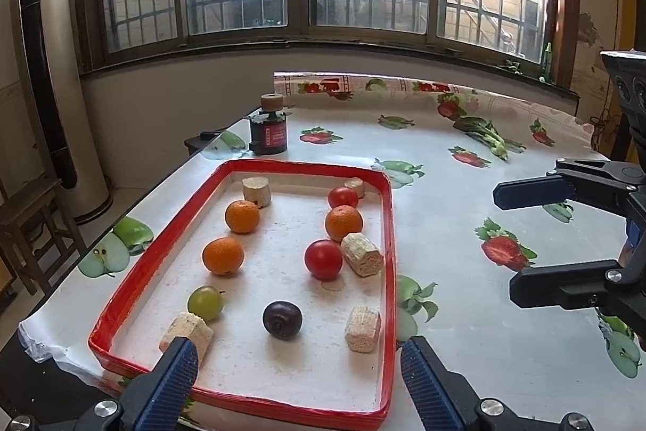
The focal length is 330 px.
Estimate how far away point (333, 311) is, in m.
0.254
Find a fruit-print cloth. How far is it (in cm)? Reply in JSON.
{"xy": [501, 245], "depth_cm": 31.9}
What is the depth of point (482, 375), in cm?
20.3
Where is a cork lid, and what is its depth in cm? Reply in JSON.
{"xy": [271, 102], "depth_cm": 45.3}
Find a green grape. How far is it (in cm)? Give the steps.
Pixel: (205, 302)
Endpoints: (190, 294), (221, 311)
Apparent size = sqrt((221 - 190)^2 + (311 - 294)^2) = 35 px
Real size: about 2.6 cm
Distance = focal length * real size / apparent size = 330 * 2.6 / 35 = 24.5 cm
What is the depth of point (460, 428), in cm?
6.6
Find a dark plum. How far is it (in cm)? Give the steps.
Pixel: (282, 319)
Endpoints: (262, 315), (301, 324)
Apparent size = sqrt((301 - 262)^2 + (324 - 315)^2) = 40 px
Real size: about 2.8 cm
Distance = focal length * real size / apparent size = 330 * 2.8 / 40 = 23.1 cm
